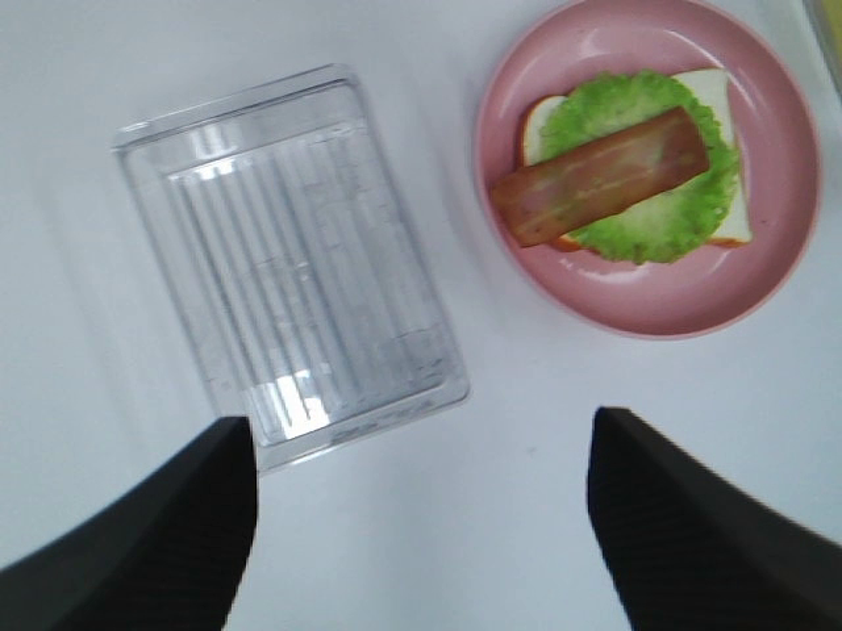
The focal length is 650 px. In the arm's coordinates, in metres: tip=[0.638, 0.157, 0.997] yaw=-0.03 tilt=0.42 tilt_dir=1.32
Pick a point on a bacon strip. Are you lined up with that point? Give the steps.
Bacon strip: pixel (545, 200)
Going straight down, the gripper lands at: (363, 359)
Error right in the image ≈ 0.100 m
Error up in the image ≈ 0.094 m
Image right, in the arm's axes = (cos(yaw), sin(yaw)) = (cos(-0.03), sin(-0.03)) = (1.000, -0.030)
Image up, in the arm's axes = (-sin(yaw), cos(yaw)) = (0.030, 1.000)
Move = error right · image right + error up · image up = 0.100 · (1.000, -0.030) + 0.094 · (0.030, 1.000) = (0.103, 0.091) m
Target = tip + move = (0.638, 0.157) + (0.103, 0.091) = (0.741, 0.248) m
Length of the move = √(0.103² + 0.091²) = 0.137 m
Lined up (within 0.02 m)? 0.137 ≥ 0.02, so no
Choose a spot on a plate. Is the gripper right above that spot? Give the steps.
Plate: pixel (697, 295)
Going straight down, the gripper lands at: (363, 359)
Error right in the image ≈ 0.204 m
Error up in the image ≈ 0.043 m
Image right, in the arm's axes = (cos(yaw), sin(yaw)) = (cos(-0.03), sin(-0.03)) = (1.000, -0.030)
Image up, in the arm's axes = (-sin(yaw), cos(yaw)) = (0.030, 1.000)
Move = error right · image right + error up · image up = 0.204 · (1.000, -0.030) + 0.043 · (0.030, 1.000) = (0.205, 0.037) m
Target = tip + move = (0.638, 0.157) + (0.205, 0.037) = (0.843, 0.194) m
Length of the move = √(0.205² + 0.037²) = 0.208 m
Lined up (within 0.02 m)? 0.208 ≥ 0.02, so no
